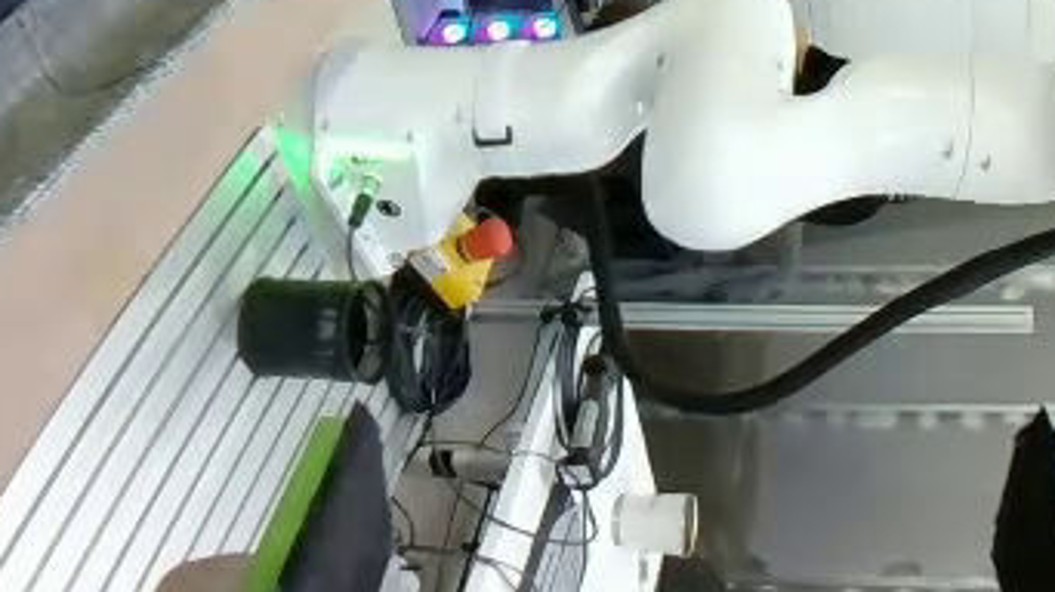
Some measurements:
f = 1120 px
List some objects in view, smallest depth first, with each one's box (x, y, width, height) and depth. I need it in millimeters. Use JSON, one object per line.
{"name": "black cylindrical cup", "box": [238, 278, 154, 104], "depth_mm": 832}
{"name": "white paper cup", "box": [611, 493, 86, 65], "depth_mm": 1412}

